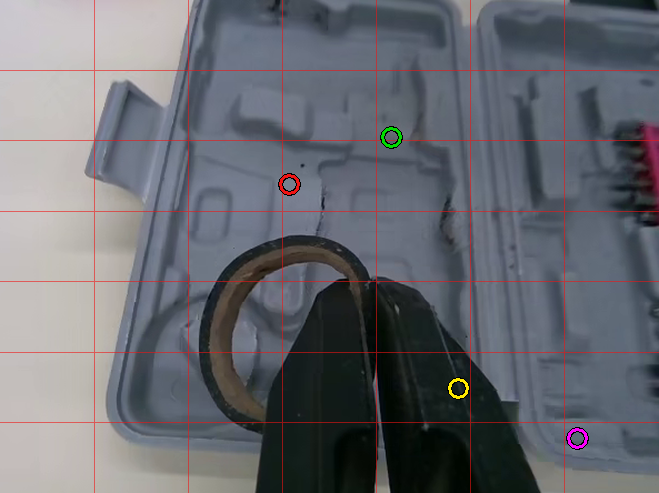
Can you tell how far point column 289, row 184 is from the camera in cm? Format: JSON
{"result_cm": 16.4}
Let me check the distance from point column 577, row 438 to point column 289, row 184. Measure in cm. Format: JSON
{"result_cm": 12.8}
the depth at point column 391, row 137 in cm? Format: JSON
{"result_cm": 18.5}
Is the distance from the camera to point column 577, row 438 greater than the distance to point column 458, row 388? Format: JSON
{"result": true}
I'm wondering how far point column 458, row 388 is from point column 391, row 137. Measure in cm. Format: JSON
{"result_cm": 14.0}
